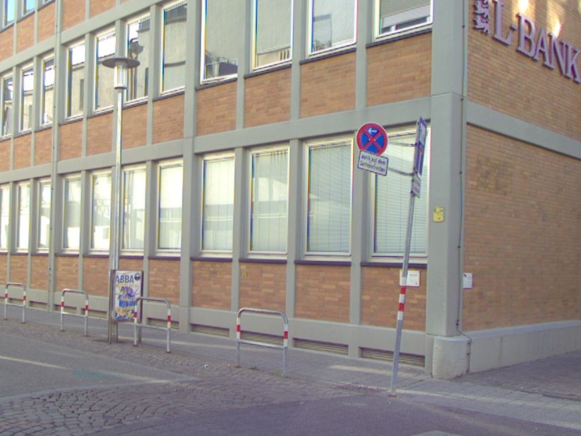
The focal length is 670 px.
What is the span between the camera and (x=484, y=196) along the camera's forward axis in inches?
418

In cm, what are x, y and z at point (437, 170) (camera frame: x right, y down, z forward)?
(194, -61, 986)

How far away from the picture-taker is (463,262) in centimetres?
993

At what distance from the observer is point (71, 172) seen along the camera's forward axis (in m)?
16.0

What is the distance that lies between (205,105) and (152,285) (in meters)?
3.71

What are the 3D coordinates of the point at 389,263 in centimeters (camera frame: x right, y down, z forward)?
(140, 65, 1032)

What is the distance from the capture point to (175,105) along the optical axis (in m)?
13.4

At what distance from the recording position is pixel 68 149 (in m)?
15.9

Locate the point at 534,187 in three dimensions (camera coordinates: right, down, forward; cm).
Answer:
(387, -46, 1208)

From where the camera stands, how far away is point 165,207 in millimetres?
13616

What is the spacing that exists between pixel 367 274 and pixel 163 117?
561cm

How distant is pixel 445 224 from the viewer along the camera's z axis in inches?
384

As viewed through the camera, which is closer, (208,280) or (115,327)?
(115,327)

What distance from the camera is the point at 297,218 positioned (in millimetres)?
11406

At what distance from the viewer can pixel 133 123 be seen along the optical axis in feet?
47.0

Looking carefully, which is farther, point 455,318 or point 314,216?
point 314,216

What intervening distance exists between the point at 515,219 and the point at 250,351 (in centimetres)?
462

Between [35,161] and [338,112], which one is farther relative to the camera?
[35,161]

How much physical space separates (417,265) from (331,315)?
1.62m

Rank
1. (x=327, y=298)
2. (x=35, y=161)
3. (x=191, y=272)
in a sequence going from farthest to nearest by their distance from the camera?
(x=35, y=161), (x=191, y=272), (x=327, y=298)

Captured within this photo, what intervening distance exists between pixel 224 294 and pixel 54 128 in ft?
23.4

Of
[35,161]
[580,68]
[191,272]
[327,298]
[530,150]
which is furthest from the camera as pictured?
[35,161]

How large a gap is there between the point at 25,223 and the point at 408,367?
11.9m
